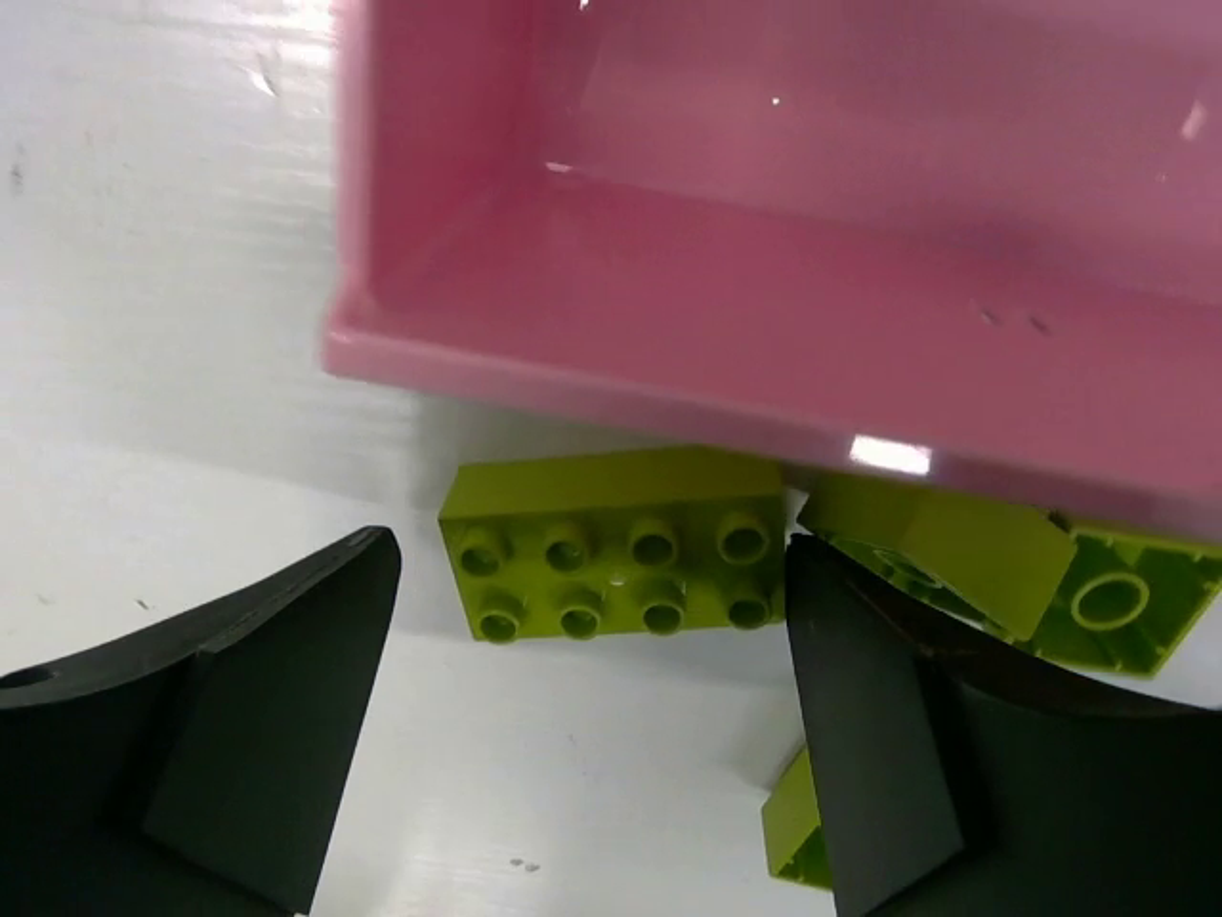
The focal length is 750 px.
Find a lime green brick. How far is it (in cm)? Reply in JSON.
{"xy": [659, 539], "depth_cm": 13.7}
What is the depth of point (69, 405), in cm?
15.1
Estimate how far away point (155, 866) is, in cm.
7.6
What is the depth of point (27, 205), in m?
0.13
